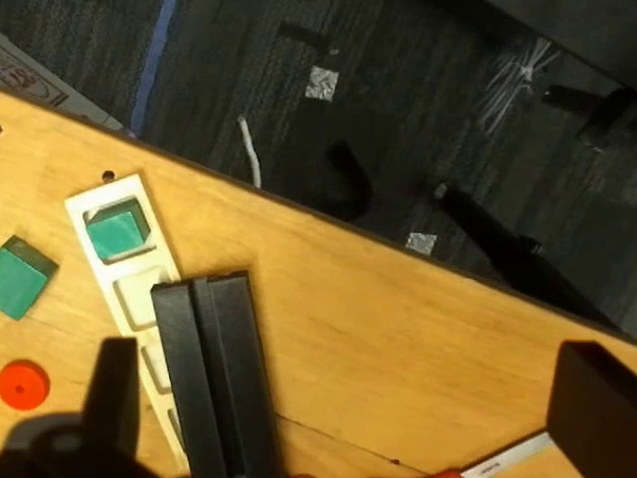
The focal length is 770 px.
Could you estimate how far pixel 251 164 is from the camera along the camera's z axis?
1442 mm

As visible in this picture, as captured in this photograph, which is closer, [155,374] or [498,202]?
[155,374]

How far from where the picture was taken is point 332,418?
56.0 centimetres

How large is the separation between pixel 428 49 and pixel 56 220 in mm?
1012

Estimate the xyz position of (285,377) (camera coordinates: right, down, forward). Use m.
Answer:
(-0.024, 0.098, 0.550)

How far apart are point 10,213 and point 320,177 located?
98.1 centimetres

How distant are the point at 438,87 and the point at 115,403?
1353 mm

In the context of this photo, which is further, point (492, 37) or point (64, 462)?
point (492, 37)

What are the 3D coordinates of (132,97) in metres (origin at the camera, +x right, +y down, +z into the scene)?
(-0.342, -0.260, 1.400)

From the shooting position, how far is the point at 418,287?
532 mm

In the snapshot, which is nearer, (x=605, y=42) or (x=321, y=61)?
(x=605, y=42)

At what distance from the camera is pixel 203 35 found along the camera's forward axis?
4.518 feet

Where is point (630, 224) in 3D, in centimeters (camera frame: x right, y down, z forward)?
(55.3, -2.4, 150.2)

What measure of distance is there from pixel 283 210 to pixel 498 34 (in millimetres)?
988

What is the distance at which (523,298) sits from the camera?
53.7 cm

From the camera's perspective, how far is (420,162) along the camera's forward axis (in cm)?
146.5

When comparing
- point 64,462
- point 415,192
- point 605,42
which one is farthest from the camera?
point 415,192

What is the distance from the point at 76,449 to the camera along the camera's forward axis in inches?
4.25

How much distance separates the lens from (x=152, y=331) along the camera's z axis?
1.728 feet

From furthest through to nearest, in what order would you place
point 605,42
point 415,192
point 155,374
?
point 415,192 → point 605,42 → point 155,374

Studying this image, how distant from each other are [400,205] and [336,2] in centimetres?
38.4

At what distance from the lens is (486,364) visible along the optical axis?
1.804 feet

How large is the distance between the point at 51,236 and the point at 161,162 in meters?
0.094
